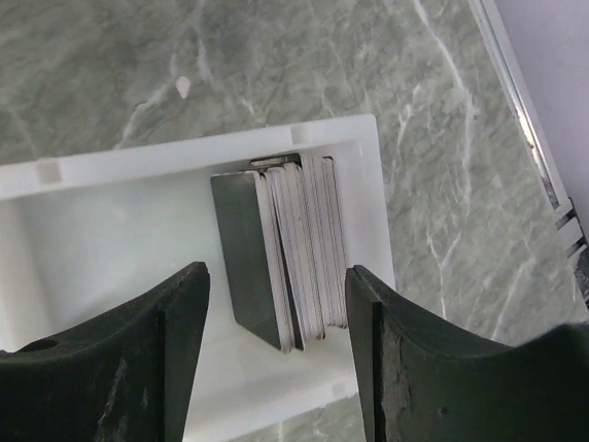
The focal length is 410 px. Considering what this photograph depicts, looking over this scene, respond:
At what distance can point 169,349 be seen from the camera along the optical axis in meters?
0.10

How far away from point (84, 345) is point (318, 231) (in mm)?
121

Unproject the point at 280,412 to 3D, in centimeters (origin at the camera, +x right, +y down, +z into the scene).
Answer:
(-0.6, 7.9, 16.7)

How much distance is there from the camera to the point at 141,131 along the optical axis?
0.693ft

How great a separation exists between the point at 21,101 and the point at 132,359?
6.71 inches

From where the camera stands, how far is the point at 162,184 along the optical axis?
0.22 metres

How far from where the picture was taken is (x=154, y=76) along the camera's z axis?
0.21 meters

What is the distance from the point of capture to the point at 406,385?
7.2 centimetres

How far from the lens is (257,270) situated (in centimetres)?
19.3

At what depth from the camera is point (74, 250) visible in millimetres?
206

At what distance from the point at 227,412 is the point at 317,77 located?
0.608ft

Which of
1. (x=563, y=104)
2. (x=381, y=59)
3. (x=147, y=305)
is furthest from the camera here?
(x=563, y=104)

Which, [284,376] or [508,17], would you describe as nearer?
[284,376]

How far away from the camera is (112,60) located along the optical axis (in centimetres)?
20.3

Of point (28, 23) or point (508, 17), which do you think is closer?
point (28, 23)

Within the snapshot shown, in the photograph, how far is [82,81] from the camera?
0.655ft

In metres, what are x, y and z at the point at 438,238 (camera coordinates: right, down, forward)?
(0.100, 0.012, 0.283)

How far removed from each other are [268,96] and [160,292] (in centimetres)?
15.0

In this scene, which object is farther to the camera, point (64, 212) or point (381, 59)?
point (381, 59)

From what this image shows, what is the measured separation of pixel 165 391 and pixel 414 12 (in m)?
0.26

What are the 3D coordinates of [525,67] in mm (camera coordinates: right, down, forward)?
(182, -121, 318)

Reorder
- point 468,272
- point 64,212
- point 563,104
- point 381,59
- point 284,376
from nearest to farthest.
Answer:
point 284,376 → point 64,212 → point 381,59 → point 468,272 → point 563,104

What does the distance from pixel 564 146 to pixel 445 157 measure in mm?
136
